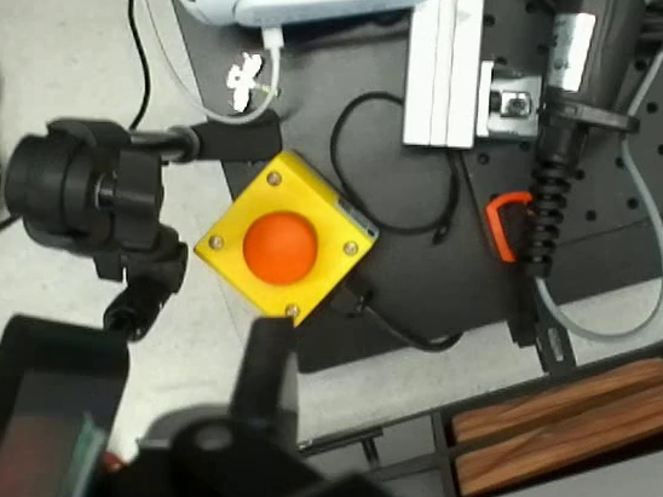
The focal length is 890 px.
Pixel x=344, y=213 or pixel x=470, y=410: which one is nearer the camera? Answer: pixel x=344, y=213
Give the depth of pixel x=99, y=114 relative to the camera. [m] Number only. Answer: 1.278
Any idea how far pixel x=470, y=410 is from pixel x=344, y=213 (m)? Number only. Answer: 0.783
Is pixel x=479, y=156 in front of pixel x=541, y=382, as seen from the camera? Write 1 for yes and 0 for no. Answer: 1
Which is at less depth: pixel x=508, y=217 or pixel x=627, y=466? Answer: pixel x=508, y=217
